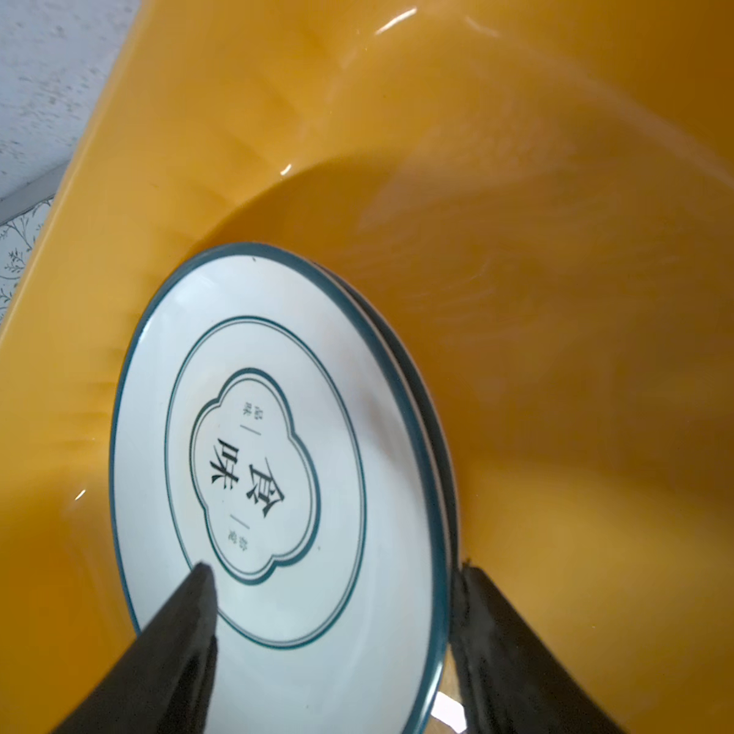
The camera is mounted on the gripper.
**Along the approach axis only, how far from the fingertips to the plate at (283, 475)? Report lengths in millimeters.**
51 mm.

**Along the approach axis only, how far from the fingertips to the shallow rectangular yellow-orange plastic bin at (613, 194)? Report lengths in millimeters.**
57 mm.

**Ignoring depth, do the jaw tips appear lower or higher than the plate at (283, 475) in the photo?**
Lower.

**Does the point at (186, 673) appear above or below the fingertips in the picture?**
Below.

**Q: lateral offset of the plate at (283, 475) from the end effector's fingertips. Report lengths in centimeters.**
1.8 cm left.

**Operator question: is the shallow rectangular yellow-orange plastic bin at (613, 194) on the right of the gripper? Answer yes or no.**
Yes.

